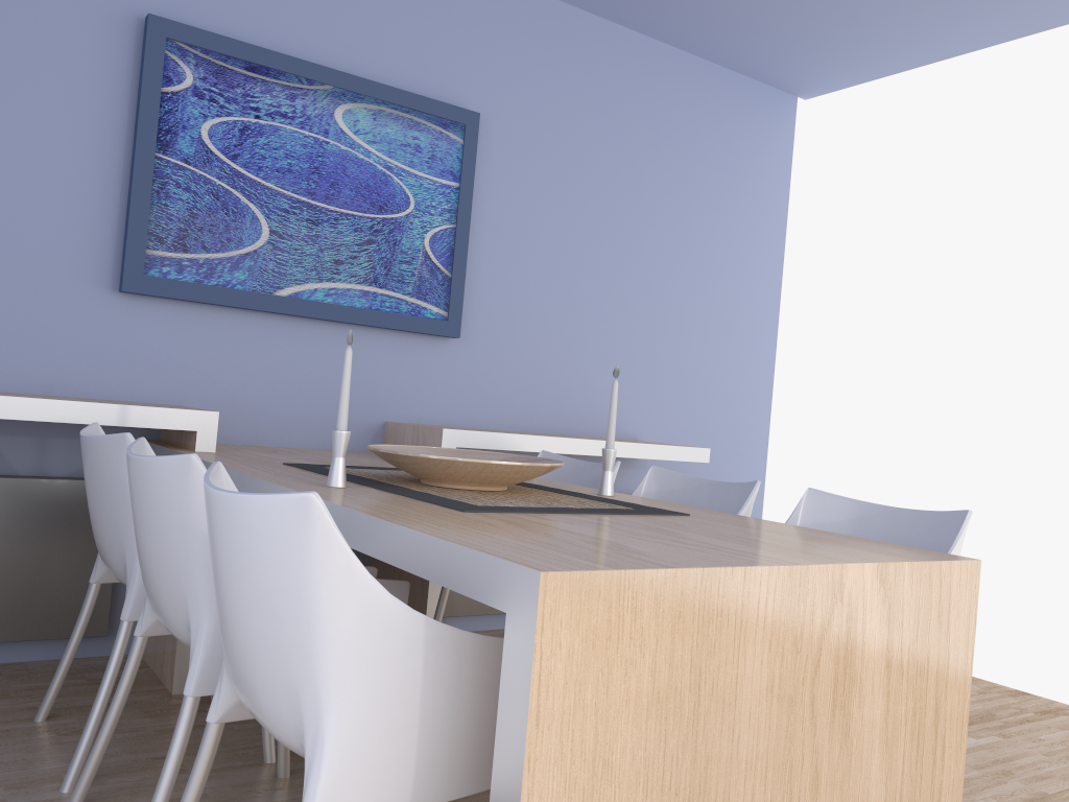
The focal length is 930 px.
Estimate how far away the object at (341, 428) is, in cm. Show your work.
Endpoints: (352, 333), (334, 487)
Actual size ~ 34.0 cm
Apparent size = sqrt((352 - 334)**2 + (487 - 333)**2) = 155 px
Depth = focal length * actual size / apparent size = 930 * 34.0 / 155 = 204.0 cm
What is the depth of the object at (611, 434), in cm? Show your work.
Endpoints: (615, 367), (606, 496)
Actual size ~ 34.4 cm
Apparent size = sqrt((615 - 606)**2 + (496 - 367)**2) = 129 px
Depth = focal length * actual size / apparent size = 930 * 34.4 / 129 = 248.0 cm
